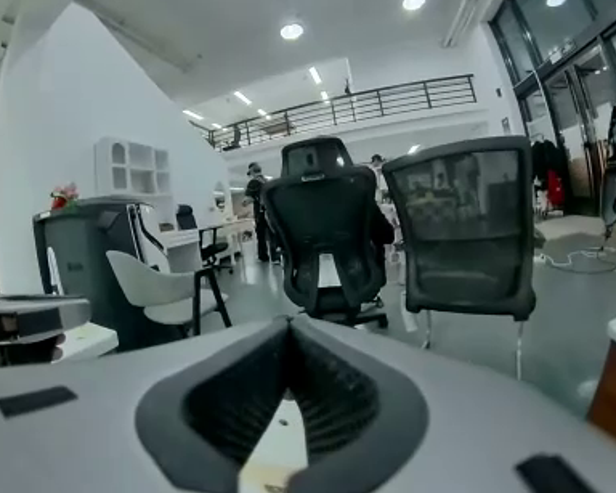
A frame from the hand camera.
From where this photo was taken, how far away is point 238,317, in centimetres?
205.3

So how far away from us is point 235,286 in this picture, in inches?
115.9

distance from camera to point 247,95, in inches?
240.1

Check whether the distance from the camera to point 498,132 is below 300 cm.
No

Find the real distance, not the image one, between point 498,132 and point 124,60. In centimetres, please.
733.6

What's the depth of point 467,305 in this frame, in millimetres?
801

